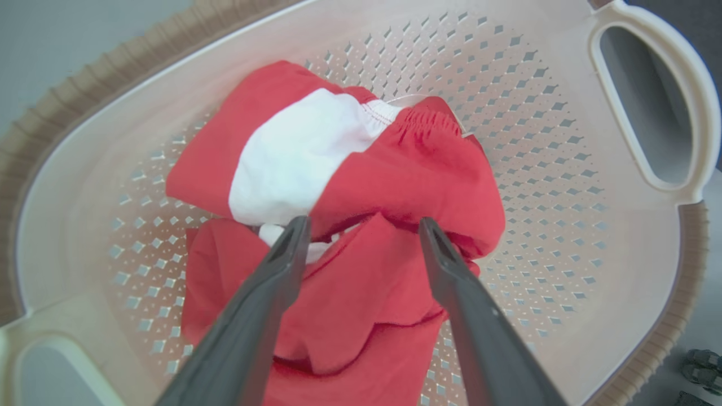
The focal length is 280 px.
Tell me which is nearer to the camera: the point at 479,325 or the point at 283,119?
the point at 479,325

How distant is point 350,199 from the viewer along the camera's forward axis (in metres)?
0.114

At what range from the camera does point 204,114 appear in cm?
12.7

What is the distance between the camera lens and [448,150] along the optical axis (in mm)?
126

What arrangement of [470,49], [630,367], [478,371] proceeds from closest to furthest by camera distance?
[478,371]
[630,367]
[470,49]

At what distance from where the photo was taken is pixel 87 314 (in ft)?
0.341

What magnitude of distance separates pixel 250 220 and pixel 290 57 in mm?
86

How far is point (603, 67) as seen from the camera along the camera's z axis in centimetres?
14.8

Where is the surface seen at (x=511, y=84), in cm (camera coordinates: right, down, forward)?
(10.8, -9.5, 19.4)

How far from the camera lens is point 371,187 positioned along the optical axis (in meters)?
0.113

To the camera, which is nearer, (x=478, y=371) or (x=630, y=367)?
(x=478, y=371)

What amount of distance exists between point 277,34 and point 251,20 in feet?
0.049

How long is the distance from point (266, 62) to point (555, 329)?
0.748 feet

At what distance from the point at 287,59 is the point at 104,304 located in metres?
0.142

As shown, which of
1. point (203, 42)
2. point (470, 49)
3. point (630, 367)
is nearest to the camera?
point (203, 42)

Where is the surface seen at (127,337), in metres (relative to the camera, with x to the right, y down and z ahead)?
(-0.105, 0.054, 0.116)

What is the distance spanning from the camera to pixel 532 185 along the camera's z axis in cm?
22.7

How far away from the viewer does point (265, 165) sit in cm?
11.6

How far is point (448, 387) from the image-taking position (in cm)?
17.8

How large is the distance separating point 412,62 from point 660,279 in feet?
0.692

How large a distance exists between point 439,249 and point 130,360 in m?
0.139

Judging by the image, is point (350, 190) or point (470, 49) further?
point (470, 49)

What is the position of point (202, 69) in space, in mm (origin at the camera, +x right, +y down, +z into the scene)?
(-67, -61, 110)
